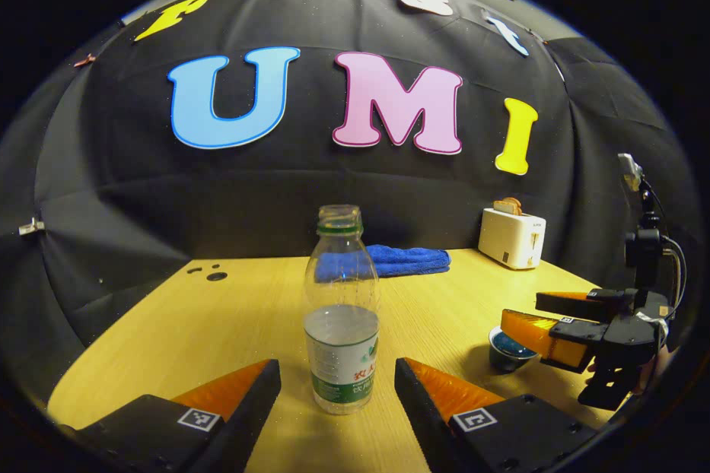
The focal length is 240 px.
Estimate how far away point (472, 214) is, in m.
0.652
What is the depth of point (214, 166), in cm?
48.4
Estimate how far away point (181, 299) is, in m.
0.410
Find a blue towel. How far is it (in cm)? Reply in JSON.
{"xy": [394, 261], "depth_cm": 55.1}
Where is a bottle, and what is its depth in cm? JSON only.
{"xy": [340, 272], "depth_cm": 15.4}
